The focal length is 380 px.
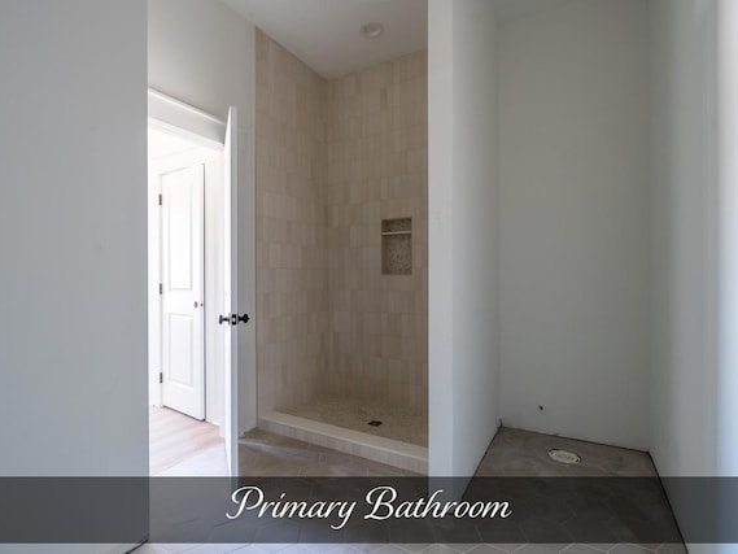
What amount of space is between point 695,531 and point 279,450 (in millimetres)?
2216

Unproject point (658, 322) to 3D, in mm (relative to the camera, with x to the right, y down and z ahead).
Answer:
(1694, 266, 2244)

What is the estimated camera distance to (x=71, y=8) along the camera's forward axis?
145cm

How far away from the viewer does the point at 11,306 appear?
1302 millimetres

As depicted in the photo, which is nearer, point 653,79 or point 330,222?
point 653,79

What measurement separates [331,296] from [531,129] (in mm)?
2266

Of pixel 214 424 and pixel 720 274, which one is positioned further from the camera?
pixel 214 424

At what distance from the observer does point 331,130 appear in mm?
3811

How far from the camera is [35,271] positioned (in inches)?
53.6

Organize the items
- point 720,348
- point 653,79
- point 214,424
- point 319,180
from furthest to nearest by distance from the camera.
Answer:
point 319,180 > point 214,424 > point 653,79 > point 720,348

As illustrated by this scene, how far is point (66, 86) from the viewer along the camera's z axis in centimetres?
144

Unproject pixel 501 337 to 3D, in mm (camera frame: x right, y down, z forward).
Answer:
(1032, 475, 2990)

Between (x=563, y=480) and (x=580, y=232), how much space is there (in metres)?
1.61

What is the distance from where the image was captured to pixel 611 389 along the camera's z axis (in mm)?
2621

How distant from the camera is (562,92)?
9.03ft

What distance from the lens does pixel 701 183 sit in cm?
149

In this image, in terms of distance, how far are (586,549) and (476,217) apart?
1.68 m

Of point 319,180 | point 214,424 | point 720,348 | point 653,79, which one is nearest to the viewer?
point 720,348

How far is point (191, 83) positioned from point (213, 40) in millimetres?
397

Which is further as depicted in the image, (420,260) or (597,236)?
(420,260)

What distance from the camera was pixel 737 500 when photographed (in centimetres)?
118

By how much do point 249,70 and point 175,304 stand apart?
205 centimetres

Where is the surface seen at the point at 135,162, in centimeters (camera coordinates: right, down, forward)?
(-102, -50, 168)
